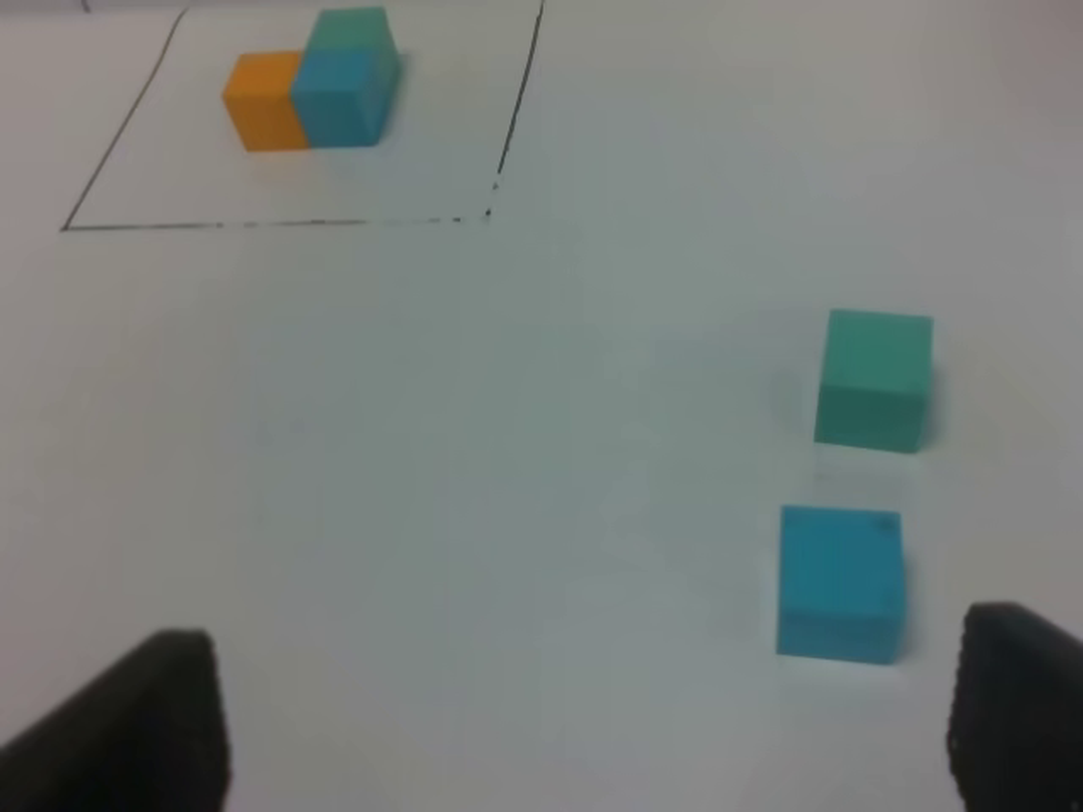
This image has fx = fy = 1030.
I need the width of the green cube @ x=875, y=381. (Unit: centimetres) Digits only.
4.1
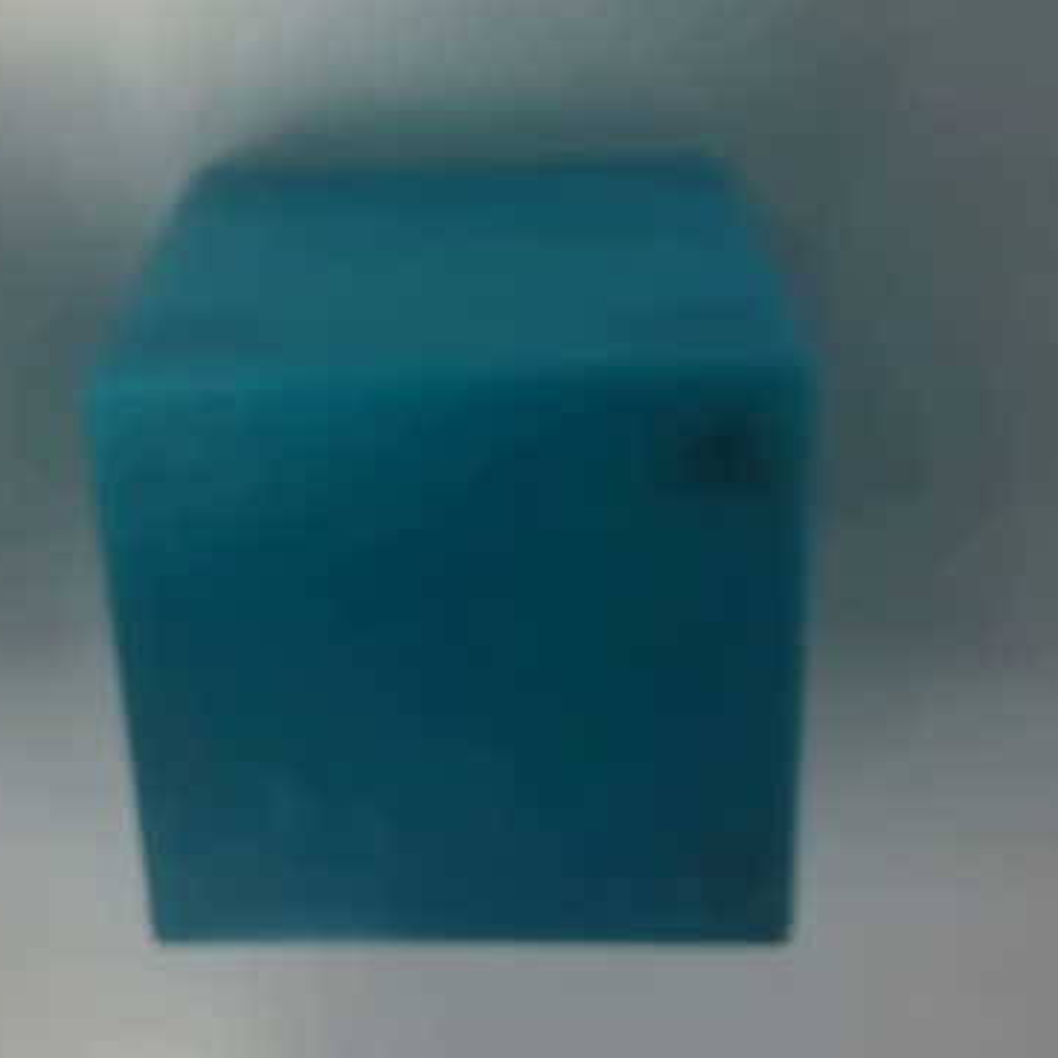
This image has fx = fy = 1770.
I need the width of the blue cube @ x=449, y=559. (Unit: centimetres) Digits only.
3.8
